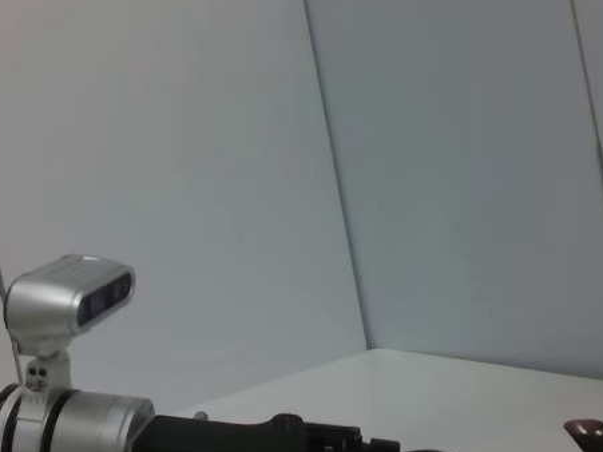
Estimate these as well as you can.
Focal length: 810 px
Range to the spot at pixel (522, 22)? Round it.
71 cm.
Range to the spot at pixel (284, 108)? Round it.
95 cm.
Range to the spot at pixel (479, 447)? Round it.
60 cm.
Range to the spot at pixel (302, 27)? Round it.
97 cm.
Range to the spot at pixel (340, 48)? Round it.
93 cm.
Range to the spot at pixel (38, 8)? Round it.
81 cm.
